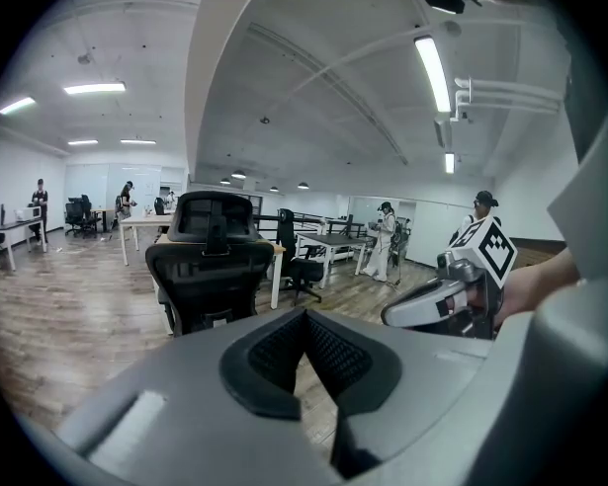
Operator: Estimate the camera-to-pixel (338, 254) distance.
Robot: 3.90 metres
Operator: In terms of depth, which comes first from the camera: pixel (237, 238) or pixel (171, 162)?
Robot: Pixel (237, 238)
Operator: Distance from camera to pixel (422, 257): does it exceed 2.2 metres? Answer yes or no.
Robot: Yes
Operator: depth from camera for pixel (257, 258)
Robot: 0.64 metres
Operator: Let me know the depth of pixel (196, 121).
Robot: 1.32 metres
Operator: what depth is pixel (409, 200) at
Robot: 4.62 metres
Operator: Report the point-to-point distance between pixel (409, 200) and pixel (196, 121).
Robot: 6.17 metres
